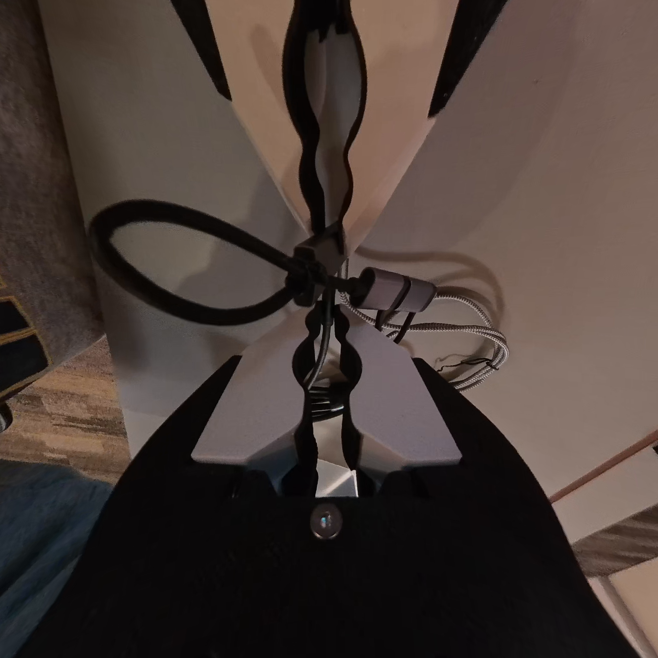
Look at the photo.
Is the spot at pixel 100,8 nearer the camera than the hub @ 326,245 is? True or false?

False

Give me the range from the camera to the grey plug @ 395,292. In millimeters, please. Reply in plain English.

The range from the camera to the grey plug @ 395,292 is 113 millimeters.

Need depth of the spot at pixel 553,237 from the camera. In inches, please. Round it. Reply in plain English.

From the viewpoint of this photo, the spot at pixel 553,237 is 7 inches away.

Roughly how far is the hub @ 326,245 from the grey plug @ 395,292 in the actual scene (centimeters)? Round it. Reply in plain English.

The distance separating the hub @ 326,245 and the grey plug @ 395,292 is roughly 3 centimeters.

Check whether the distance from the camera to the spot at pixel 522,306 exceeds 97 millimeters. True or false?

True

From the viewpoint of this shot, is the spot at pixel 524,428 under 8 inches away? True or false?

False

